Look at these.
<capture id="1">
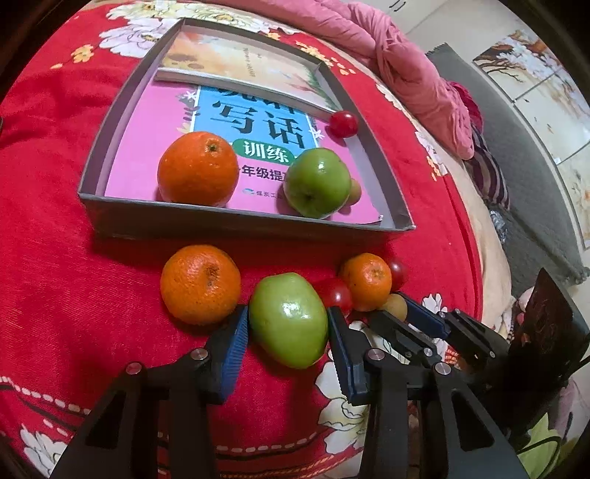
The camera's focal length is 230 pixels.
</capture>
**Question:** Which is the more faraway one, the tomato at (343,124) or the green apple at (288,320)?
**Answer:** tomato

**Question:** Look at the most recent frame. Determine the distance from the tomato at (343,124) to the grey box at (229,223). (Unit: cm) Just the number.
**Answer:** 18.1

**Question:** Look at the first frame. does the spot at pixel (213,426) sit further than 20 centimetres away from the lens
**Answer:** No

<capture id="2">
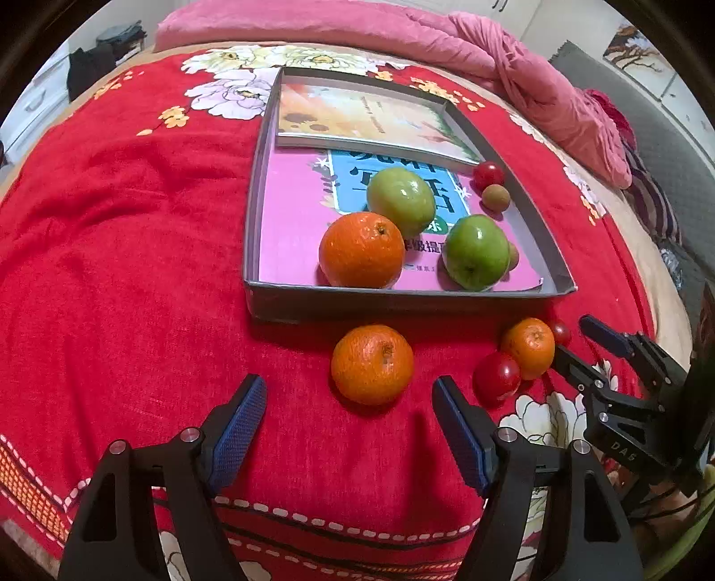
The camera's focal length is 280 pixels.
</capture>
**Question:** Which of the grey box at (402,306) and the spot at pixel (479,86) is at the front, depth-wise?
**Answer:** grey box at (402,306)

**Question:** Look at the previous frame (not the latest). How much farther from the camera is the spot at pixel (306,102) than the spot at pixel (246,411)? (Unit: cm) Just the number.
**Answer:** 10.1

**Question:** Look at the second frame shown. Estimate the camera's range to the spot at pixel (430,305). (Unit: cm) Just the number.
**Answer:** 13.5

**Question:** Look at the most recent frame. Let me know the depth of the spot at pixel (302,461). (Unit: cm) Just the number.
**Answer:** 10.9

